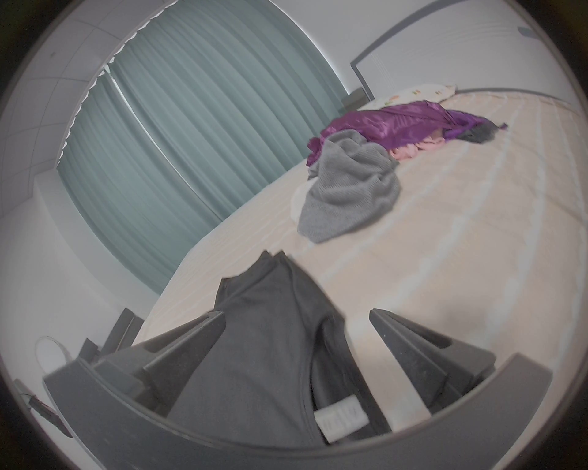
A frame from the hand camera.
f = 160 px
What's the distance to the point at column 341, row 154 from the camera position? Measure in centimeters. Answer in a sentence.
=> The z-distance from the camera to the point at column 341, row 154 is 21.2 centimeters.
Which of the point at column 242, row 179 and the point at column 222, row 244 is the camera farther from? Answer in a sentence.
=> Measured from the camera, the farther of the point at column 242, row 179 and the point at column 222, row 244 is the point at column 242, row 179.
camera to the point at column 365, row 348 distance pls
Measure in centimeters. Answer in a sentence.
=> The scene depth at the point at column 365, row 348 is 10.5 centimeters.
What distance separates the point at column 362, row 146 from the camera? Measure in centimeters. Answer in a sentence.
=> The estimated depth of the point at column 362, row 146 from the camera is 20.8 centimeters.
